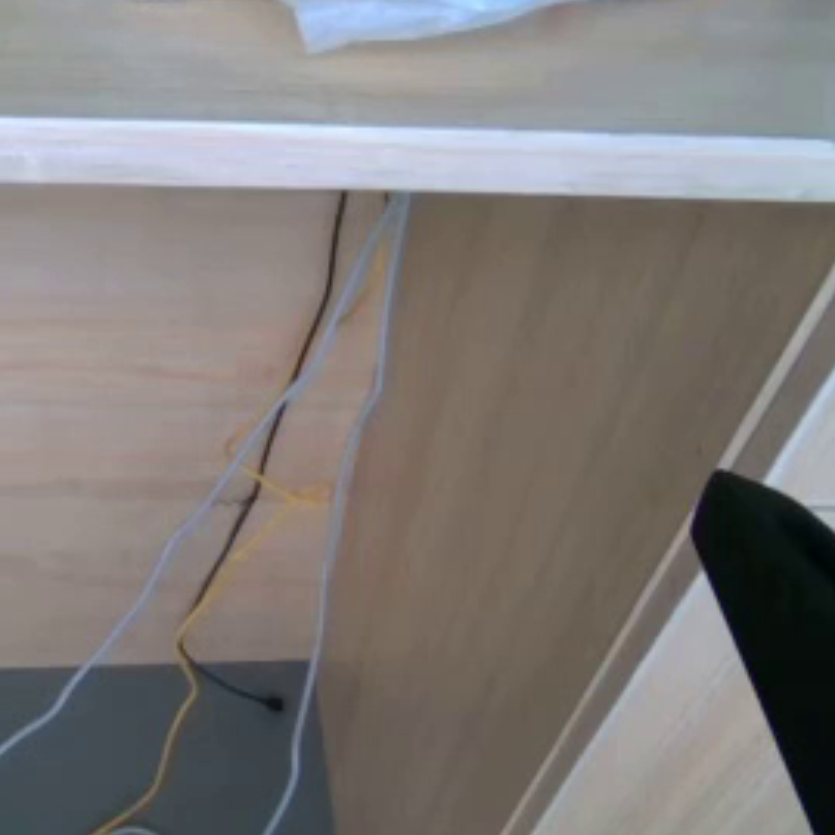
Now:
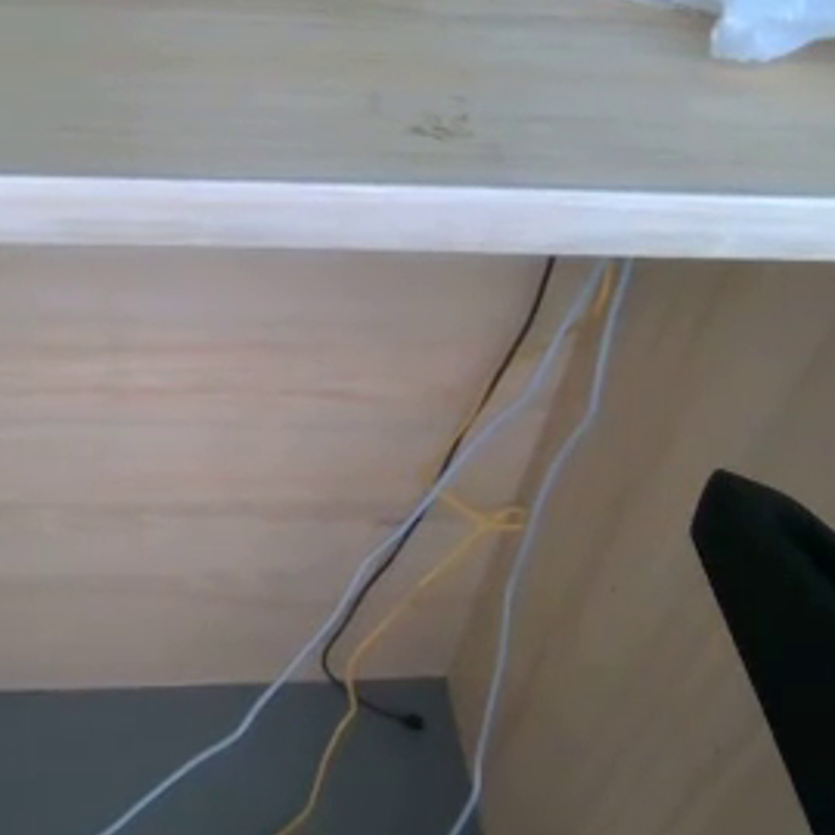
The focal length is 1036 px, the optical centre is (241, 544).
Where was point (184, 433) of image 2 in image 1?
[1, 409]
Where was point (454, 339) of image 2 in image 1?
[257, 314]
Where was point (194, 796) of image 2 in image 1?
[44, 775]
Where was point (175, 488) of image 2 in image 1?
[2, 465]
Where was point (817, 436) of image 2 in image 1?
[522, 398]
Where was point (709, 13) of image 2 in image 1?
out of view
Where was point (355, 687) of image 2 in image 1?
[218, 669]
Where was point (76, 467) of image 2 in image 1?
out of view
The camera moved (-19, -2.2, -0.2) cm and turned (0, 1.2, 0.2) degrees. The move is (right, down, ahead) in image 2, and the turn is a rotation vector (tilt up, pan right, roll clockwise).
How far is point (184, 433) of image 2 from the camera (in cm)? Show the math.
Match in image 1: (1, 409)
Lens distortion: small
With the camera's turn undone = (1, 409) rotated by (0, -1.2, -0.2) degrees = (-22, 409)
Parallax in x = -22 - 184 = -206 px
Pixels from centre = -22 - 241 = -263 px
Depth = (focal length * move right - pixels from centre * move ahead) / parallax = (1036 * (-19) - (-263) * (-0.2)) / (-206) = (-19684 - 52.6) / (-206) = -19736.6 / (-206) = 95.8 cm
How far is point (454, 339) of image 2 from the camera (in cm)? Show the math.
Match in image 1: (257, 314)
Lens distortion: small
With the camera's turn undone = (257, 314) rotated by (0, -1.2, -0.2) degrees = (234, 314)
Parallax in x = 234 - 454 = -220 px
Pixels from centre = 234 - 241 = -7 px
Depth = (focal length * move right - pixels from centre * move ahead) / parallax = (1036 * (-19) - (-7) * (-0.2)) / (-220) = (-19684 - 1.4) / (-220) = -19685.4 / (-220) = 89.5 cm
